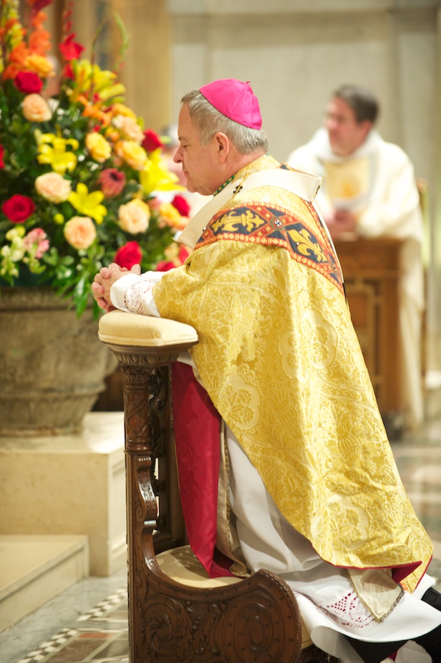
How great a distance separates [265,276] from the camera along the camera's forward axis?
4.20m

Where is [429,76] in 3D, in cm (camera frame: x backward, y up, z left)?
(-1658, 244, -200)

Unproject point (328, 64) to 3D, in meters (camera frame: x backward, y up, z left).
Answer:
(-17.16, 2.64, -1.07)

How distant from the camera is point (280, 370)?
4.17 metres

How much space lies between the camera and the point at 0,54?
644 centimetres

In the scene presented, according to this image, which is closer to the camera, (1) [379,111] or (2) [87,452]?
(2) [87,452]

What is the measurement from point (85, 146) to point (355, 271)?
5761 millimetres

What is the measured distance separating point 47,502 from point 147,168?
4.43ft

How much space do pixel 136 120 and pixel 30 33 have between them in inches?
20.7

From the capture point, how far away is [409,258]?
12.4m

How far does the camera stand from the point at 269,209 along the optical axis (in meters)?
4.27

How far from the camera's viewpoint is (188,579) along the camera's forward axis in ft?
13.9

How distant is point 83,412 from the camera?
7.04 meters

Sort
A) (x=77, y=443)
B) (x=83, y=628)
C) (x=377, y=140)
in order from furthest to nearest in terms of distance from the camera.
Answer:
(x=377, y=140) > (x=77, y=443) > (x=83, y=628)

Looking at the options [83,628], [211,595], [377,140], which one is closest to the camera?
[211,595]

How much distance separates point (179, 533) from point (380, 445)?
787 millimetres

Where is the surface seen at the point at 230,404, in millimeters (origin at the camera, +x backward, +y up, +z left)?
(-4195, -176, -25)

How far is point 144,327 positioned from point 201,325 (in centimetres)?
22

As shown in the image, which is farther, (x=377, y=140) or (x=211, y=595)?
(x=377, y=140)

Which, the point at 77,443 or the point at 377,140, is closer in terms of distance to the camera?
the point at 77,443

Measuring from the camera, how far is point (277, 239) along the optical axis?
4.19 metres

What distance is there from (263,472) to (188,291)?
0.48 m

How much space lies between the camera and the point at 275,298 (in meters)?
4.21
